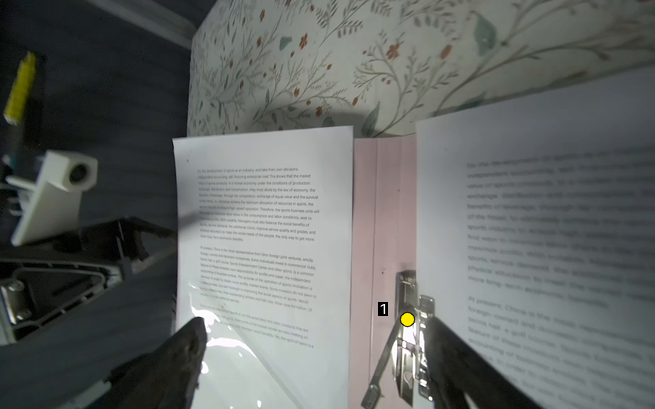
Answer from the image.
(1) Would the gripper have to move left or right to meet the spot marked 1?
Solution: Right
